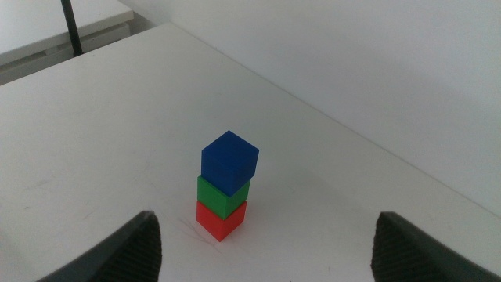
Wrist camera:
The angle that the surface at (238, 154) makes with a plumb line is 87 degrees.
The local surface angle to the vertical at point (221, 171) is 1 degree.
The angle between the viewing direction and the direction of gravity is 44 degrees.
